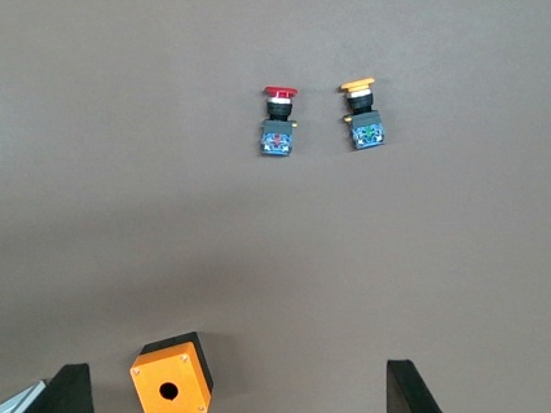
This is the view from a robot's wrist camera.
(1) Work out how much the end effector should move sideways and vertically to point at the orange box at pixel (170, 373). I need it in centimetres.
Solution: Left 10.2 cm and down 19.9 cm
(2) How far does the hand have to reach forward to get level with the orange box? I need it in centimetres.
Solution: 38.9 cm
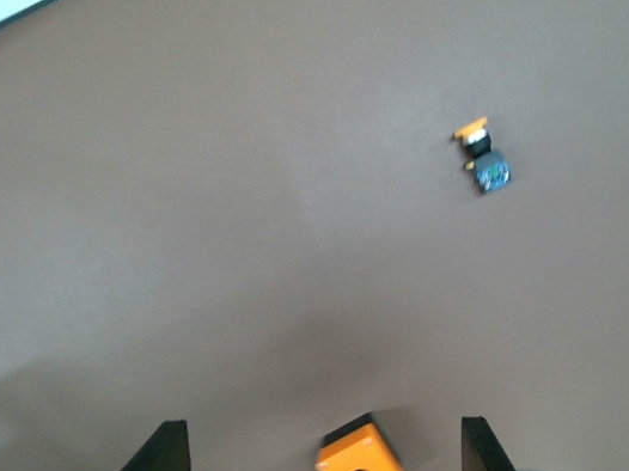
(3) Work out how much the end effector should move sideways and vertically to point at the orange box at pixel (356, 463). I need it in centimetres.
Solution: Right 1.6 cm and down 21.3 cm
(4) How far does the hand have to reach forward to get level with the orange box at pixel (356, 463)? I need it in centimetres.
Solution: 33.8 cm
